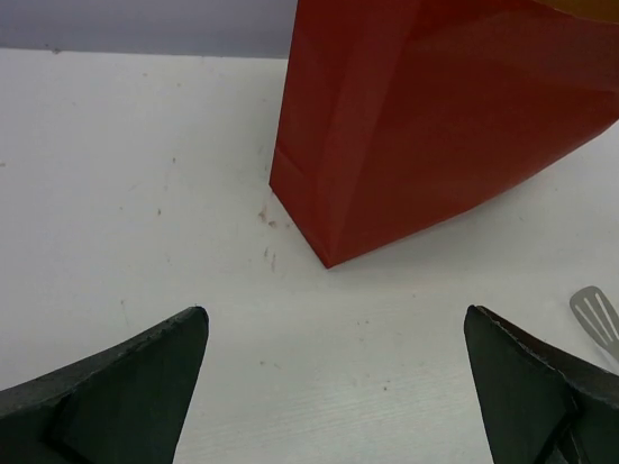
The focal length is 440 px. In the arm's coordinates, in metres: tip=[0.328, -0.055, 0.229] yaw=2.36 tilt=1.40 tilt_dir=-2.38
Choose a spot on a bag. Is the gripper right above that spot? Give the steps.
Bag: at (440, 84)
Going straight down, the gripper lands at: (307, 426)
Gap right in the picture ≈ 0.055 m
Gap up in the picture ≈ 0.150 m
Picture right, in the arm's axes = (cos(yaw), sin(yaw)) = (cos(2.36), sin(2.36)) = (-0.710, 0.704)
Picture up, in the arm's axes = (-sin(yaw), cos(yaw)) = (-0.704, -0.710)
Move = gap right × picture right + gap up × picture up = 0.055 × (-0.710, 0.704) + 0.150 × (-0.704, -0.710) = (-0.145, -0.068) m
New position = tip + move = (0.328, -0.055) + (-0.145, -0.068) = (0.183, -0.123) m
Distance to move = √((-0.145)² + (-0.068)²) = 0.160 m
Lined up (within 0.02 m)? 0.160 ≥ 0.02, so no
